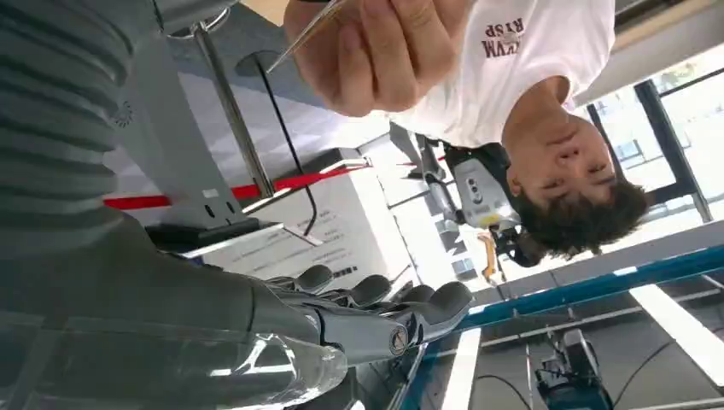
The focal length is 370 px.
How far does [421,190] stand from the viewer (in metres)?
7.14

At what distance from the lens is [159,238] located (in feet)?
3.71

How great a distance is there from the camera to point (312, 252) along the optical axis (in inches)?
258.03

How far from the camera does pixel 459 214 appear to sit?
2178 millimetres

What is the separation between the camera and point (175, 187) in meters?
1.18
